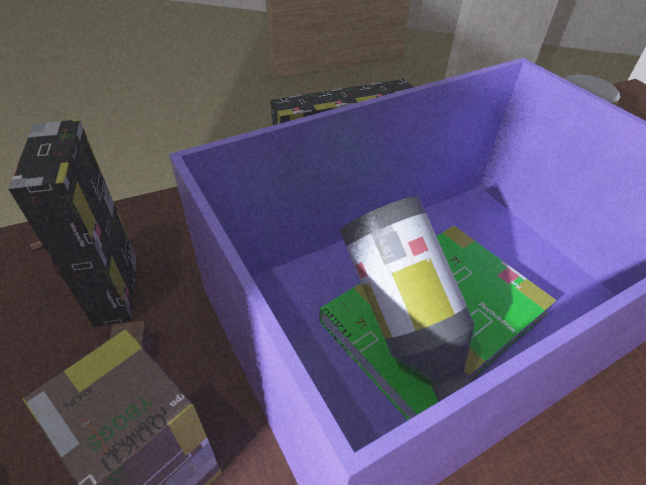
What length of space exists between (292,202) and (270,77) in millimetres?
1848

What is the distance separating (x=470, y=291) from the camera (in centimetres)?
44.0

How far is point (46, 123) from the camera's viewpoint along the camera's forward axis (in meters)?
0.363

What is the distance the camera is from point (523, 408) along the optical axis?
31.4 cm

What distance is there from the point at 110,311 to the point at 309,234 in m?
0.207

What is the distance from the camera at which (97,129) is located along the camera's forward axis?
1.769m

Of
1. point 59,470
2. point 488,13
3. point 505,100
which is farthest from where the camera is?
point 488,13

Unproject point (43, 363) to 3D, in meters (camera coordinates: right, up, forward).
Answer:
(-0.251, -0.108, 0.403)

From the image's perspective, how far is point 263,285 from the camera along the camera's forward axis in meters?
0.467

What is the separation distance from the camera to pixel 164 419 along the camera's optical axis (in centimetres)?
25.0

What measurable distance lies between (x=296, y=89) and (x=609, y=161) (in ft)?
5.806

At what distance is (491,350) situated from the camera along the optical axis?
395mm

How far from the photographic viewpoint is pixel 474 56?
1713 mm

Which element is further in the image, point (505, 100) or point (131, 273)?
point (505, 100)

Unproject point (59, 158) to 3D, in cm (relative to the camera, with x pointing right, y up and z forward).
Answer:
(-19.5, 6.2, 33.2)

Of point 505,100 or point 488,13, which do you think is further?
point 488,13

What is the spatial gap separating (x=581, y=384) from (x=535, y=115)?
274 mm

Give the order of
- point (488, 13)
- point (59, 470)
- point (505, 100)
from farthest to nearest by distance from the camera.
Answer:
1. point (488, 13)
2. point (505, 100)
3. point (59, 470)

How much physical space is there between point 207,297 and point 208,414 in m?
0.123

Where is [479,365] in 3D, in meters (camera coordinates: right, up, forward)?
(0.135, -0.105, 0.385)

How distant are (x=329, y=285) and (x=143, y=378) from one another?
0.236 metres

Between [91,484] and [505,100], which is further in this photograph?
[505,100]

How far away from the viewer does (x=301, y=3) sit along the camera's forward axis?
1.909 m
